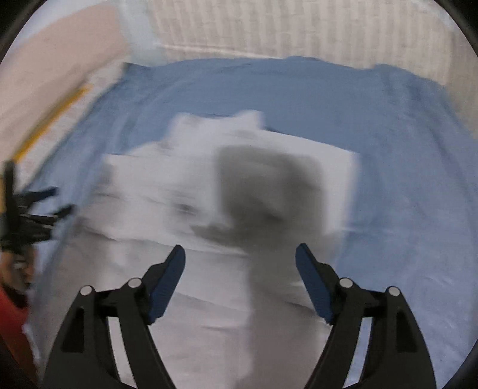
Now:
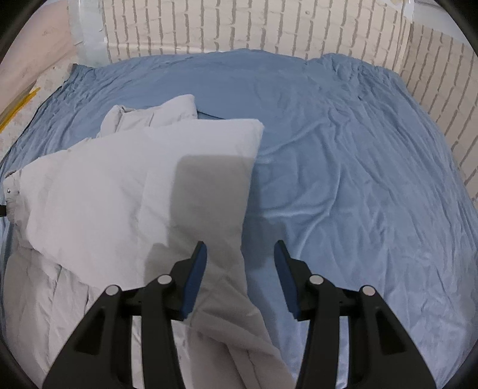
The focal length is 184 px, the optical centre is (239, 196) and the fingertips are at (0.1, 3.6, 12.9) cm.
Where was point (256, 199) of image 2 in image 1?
[312, 213]
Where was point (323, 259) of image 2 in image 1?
[365, 271]
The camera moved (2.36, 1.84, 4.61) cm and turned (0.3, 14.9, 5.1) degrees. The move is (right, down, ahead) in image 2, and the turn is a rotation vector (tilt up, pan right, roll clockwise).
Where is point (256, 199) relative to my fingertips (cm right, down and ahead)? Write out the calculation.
Same point in image 1: (312, 213)
Lens distortion: too large to triangulate
Estimated depth ≈ 25.5 cm
Right of the camera = (x - centre x) · depth / focal length = (256 - 239) · 25.5 / 184 = 2.4 cm
Down from the camera = (y - centre y) · depth / focal length = (199 - 196) · 25.5 / 184 = 0.4 cm
From the fingertips = (right, down, depth) - fingertips = (2.4, 0.4, 25.5) - (0.1, 3.6, 12.9) = (2.3, -3.2, 12.6) cm
Between the fingers? no
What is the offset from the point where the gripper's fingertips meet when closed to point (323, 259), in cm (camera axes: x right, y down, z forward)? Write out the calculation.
Same point in image 1: (365, 271)
Lens distortion: too large to triangulate
Estimated depth ≈ 20.6 cm
Right of the camera ≈ 10.7 cm
Down from the camera ≈ 7.9 cm
From the fingertips = (right, down, depth) - fingertips = (10.7, 7.9, 20.6) - (0.1, 3.6, 12.9) = (10.6, 4.3, 7.7) cm
Between the fingers? no
